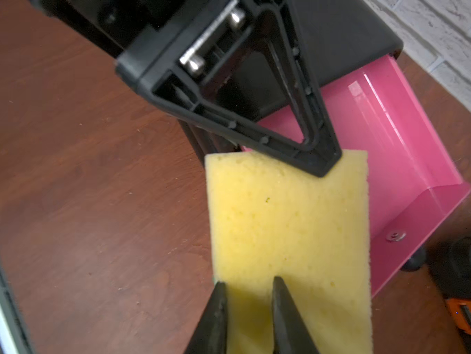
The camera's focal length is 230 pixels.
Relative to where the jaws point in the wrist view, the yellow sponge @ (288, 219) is 2.7 cm up.
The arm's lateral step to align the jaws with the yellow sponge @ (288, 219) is 1.4 cm to the right.
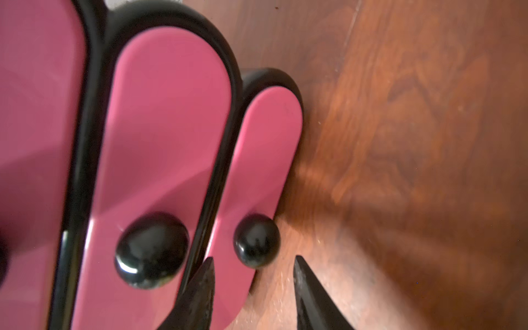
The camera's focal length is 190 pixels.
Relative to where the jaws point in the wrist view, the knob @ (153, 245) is 2.6 cm up.
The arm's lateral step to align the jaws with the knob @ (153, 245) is 4.2 cm to the left.
